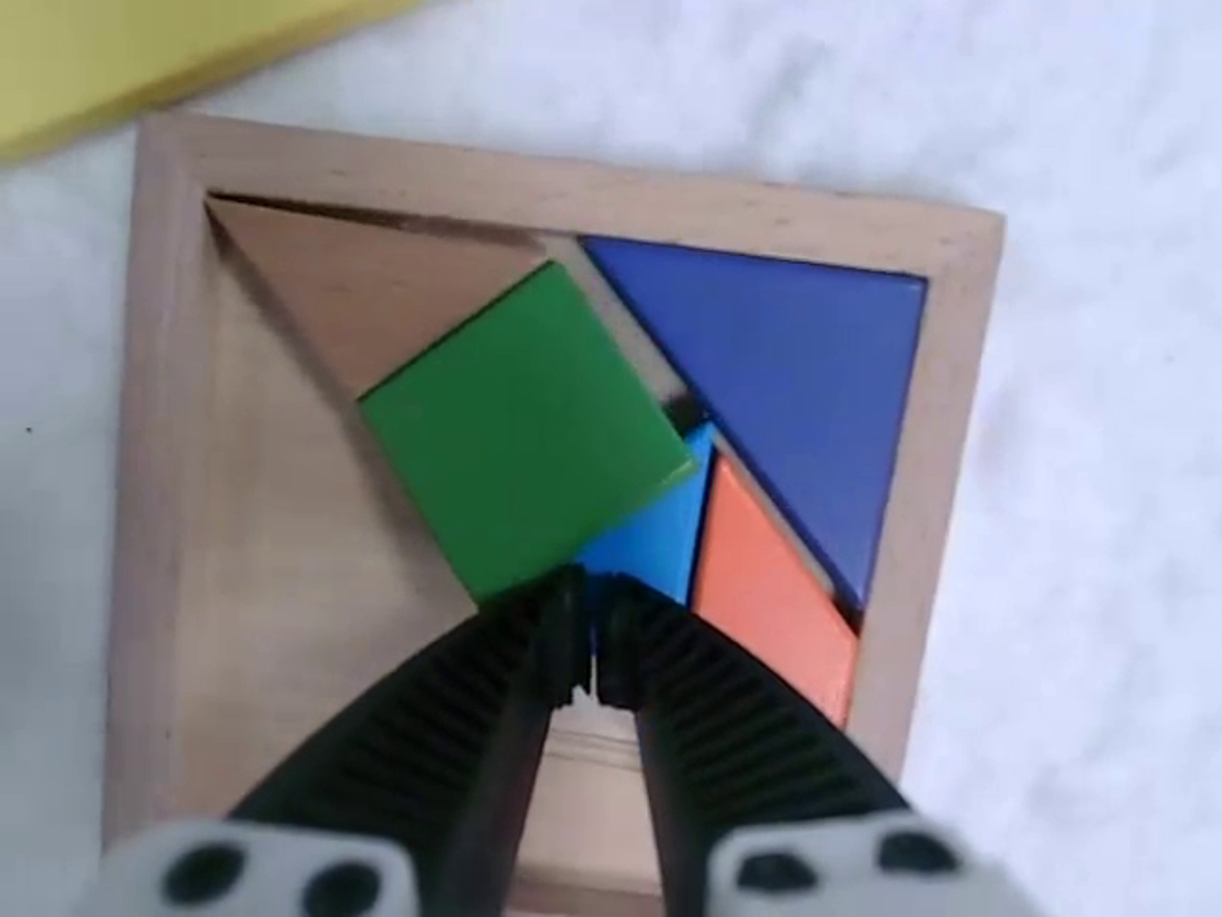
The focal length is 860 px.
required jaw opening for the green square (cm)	4
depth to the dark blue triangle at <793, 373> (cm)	12
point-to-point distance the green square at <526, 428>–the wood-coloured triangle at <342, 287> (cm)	3
